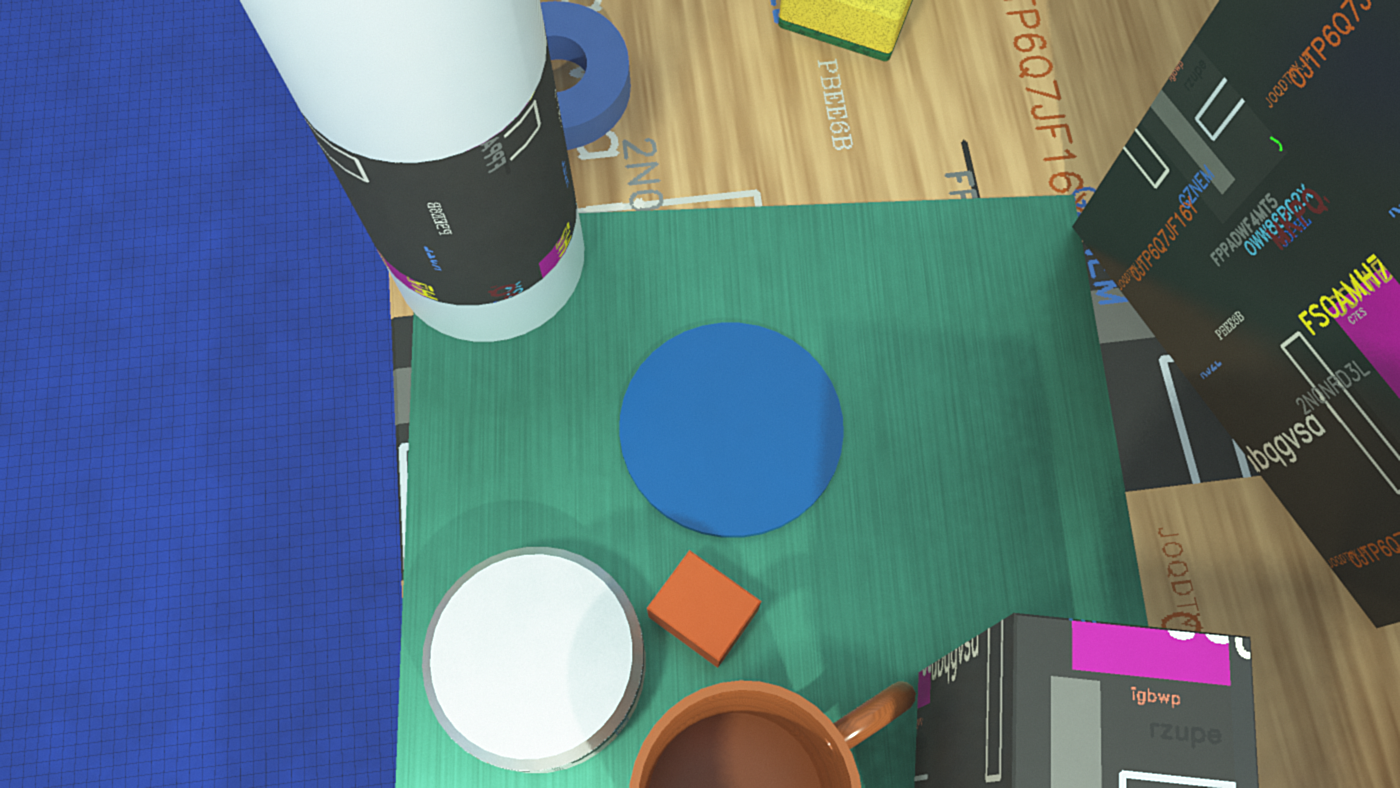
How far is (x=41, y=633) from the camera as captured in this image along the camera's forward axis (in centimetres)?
133.6

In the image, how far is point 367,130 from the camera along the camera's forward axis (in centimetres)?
37.0

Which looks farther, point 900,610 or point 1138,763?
point 900,610

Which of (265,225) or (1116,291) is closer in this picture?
(1116,291)

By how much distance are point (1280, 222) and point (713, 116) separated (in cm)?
26.1

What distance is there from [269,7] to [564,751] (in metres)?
0.274

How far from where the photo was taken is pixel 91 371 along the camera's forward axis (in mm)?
1442

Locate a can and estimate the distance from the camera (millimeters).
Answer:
(534, 660), 451 millimeters

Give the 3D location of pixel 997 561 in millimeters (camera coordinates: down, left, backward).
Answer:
(71, -126, -501)

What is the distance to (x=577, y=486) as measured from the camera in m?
0.510

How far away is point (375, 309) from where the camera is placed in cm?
147.3

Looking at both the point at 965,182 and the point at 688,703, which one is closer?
the point at 688,703

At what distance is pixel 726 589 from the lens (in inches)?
18.58

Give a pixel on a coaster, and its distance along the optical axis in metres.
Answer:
(731, 430), 0.515 metres

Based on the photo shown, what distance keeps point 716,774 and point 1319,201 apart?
30.4cm

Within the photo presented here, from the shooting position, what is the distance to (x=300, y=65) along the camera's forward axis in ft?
1.134

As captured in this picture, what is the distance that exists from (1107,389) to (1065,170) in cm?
11.2

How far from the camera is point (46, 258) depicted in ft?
4.898

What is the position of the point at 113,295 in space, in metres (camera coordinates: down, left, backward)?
(-0.123, 0.733, -1.477)
